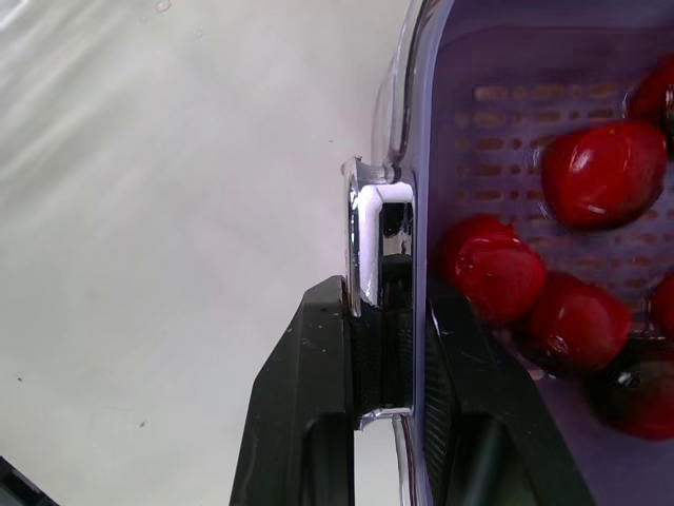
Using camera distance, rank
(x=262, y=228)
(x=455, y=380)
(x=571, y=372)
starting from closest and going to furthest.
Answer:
(x=455, y=380) → (x=571, y=372) → (x=262, y=228)

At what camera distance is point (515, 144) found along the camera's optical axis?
11.9 centimetres

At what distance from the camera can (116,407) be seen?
15.3 cm

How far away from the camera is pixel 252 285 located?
0.475 ft

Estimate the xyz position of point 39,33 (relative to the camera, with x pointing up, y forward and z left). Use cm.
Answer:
(6.8, 12.4, 9.1)

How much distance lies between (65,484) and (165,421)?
4.9 centimetres

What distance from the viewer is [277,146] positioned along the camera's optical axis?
0.443ft

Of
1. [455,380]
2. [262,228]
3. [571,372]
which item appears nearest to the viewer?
[455,380]

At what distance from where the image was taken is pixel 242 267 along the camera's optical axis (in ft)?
0.470

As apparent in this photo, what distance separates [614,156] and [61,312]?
7.08 inches

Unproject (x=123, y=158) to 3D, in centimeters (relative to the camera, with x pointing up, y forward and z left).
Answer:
(3.1, 13.4, 7.1)

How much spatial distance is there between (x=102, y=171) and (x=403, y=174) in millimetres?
109

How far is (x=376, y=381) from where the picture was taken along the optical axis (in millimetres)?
75

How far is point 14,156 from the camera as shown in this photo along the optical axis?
0.132 meters

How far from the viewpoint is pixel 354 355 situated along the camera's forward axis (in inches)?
2.94

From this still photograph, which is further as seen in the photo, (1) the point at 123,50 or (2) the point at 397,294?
(1) the point at 123,50

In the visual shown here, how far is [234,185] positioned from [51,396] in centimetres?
10.6

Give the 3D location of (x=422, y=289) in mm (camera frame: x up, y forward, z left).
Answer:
(-6, 72, -15)

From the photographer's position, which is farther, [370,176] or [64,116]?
[64,116]

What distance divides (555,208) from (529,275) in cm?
2.6

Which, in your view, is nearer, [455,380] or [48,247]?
[455,380]

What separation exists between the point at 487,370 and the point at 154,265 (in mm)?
119

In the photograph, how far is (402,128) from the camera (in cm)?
7.9
